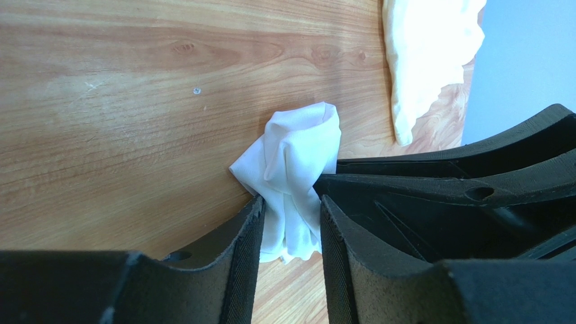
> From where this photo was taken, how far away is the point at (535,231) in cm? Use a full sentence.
From where the picture was taken, the point at (535,231) is about 10.6 cm away.
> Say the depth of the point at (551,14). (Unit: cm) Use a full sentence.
From the viewpoint of this photo, the point at (551,14) is 47.6 cm away.
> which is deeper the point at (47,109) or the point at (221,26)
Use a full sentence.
Seen from the camera, of the point at (47,109) and the point at (221,26) the further one is the point at (221,26).
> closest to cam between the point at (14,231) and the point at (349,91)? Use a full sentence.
In the depth comparison of the point at (14,231) and the point at (349,91), the closer one is the point at (14,231).
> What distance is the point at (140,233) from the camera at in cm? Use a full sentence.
As far as I can tell, the point at (140,233) is 10.7 cm from the camera.
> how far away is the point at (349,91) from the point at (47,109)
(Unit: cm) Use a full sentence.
Measured in 3D, the distance from the point at (47,109) to the point at (349,91) is 16.4 cm.
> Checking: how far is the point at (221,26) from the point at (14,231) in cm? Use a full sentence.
A straight line from the point at (221,26) to the point at (14,231) would be 9.4 cm long.
